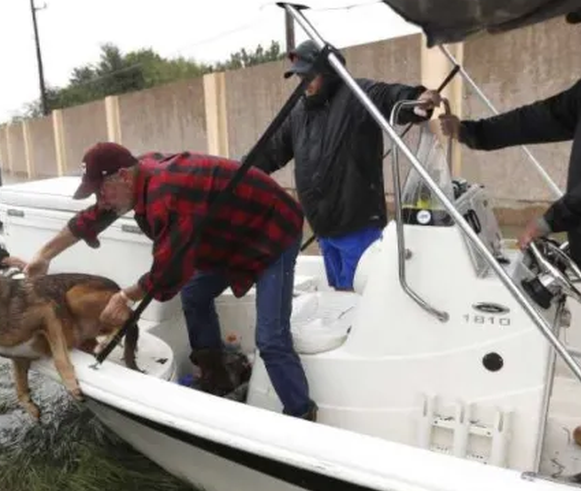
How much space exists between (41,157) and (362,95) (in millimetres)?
25087

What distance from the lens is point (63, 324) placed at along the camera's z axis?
119 inches

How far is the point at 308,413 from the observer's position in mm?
2734

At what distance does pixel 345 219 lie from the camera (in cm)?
337

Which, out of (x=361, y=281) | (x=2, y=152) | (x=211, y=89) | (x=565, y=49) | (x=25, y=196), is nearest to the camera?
(x=361, y=281)

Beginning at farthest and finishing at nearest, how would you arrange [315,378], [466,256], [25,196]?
[25,196], [315,378], [466,256]

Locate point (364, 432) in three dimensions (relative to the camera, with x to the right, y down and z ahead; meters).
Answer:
(0.31, 0.79, 2.67)

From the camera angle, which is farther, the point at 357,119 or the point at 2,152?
the point at 2,152

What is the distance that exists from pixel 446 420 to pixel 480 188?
3.12 ft

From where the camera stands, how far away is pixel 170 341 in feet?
12.0

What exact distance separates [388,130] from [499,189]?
20.6ft

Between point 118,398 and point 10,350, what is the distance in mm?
652

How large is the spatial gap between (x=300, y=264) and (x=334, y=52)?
2.52 m

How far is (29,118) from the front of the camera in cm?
2906

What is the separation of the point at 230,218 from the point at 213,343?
0.79m

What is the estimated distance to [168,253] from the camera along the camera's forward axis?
8.62ft

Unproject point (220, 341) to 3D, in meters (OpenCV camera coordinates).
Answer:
(-0.36, 0.50, 3.35)

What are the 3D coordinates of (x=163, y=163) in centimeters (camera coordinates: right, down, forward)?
(-52, -34, 278)

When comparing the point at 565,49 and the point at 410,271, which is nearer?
the point at 410,271

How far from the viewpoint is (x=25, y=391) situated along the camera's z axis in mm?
3283

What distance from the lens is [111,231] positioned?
373cm

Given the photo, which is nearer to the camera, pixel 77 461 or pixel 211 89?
pixel 77 461

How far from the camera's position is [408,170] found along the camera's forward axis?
8.74ft
